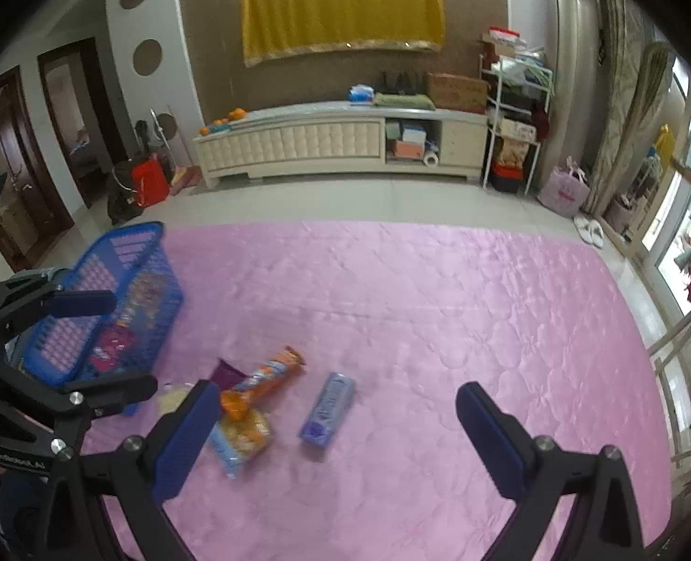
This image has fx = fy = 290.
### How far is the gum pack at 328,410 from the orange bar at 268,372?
70 millimetres

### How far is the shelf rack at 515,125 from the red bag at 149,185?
2223 millimetres

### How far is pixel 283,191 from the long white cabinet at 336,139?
402 millimetres

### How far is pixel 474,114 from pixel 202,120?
1693 millimetres

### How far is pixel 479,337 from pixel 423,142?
1342 millimetres

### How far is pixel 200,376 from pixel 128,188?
1812 millimetres

